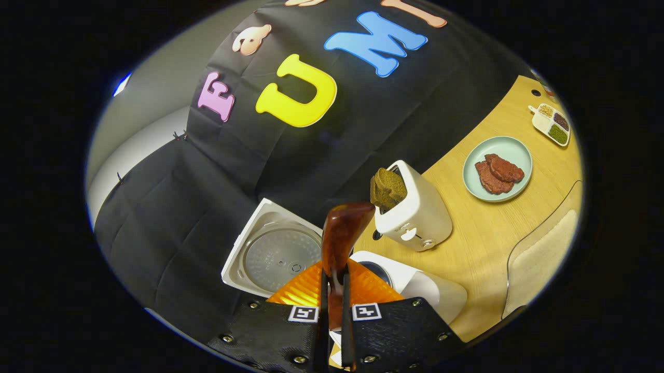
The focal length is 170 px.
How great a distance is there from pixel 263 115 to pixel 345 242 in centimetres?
72.0

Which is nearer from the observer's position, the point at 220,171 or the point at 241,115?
the point at 241,115

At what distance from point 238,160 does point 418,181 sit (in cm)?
81.3

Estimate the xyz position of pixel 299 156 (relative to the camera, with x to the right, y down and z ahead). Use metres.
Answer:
(-0.148, -0.158, 0.694)

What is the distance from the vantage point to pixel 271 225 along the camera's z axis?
0.304m

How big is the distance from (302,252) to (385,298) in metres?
0.288

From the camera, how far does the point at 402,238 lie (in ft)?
1.040

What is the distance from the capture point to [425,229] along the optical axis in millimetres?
303

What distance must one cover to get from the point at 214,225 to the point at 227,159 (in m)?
0.500

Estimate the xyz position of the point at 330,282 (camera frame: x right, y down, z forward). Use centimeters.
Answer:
(-0.3, 7.7, 10.3)

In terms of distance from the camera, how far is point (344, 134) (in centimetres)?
61.2

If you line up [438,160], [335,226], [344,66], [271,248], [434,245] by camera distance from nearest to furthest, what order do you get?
[335,226], [271,248], [434,245], [344,66], [438,160]

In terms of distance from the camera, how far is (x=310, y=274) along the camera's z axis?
10.6cm

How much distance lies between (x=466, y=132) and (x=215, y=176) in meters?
1.312

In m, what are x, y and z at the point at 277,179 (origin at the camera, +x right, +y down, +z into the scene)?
(-0.272, -0.053, 0.773)

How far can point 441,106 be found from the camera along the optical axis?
1.496 ft

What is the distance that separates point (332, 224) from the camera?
0.088m

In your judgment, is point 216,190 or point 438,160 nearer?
point 438,160

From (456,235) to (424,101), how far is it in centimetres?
52.2

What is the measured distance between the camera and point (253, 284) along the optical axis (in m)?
0.269

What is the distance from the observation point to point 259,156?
721mm

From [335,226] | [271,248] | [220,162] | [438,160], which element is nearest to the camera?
[335,226]
